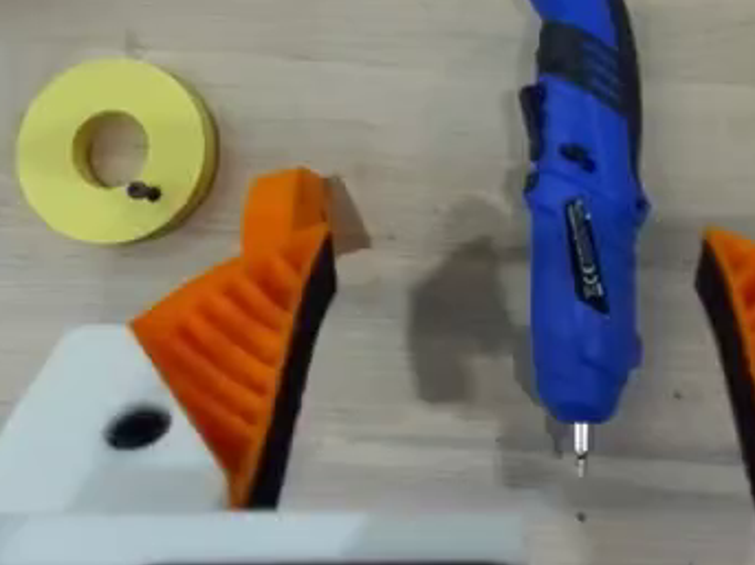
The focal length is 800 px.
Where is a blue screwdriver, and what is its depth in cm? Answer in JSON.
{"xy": [582, 102], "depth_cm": 35.8}
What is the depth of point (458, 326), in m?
0.386
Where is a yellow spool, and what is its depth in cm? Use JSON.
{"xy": [93, 212], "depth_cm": 37.7}
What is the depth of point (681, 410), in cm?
38.2
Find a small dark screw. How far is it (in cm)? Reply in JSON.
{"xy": [141, 192], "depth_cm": 36.4}
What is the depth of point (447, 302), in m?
0.387
